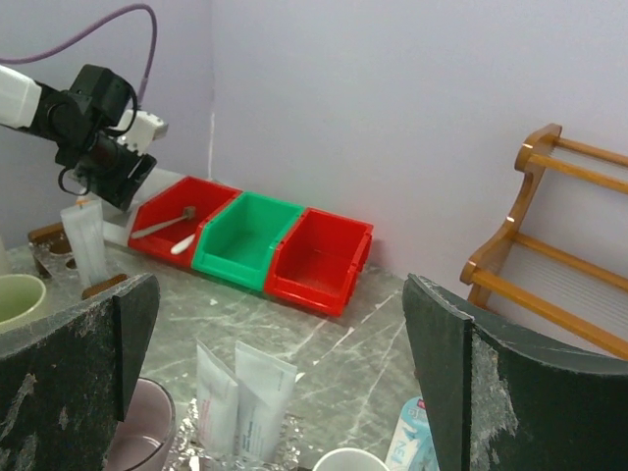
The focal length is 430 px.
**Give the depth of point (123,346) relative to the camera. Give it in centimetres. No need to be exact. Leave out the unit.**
12

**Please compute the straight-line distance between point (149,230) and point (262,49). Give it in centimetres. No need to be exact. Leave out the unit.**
39

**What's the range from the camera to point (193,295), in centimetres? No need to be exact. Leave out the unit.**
63

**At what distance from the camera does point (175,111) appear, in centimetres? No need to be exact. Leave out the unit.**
85

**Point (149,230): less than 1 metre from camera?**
yes

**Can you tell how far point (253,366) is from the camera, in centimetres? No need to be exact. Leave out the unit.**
31

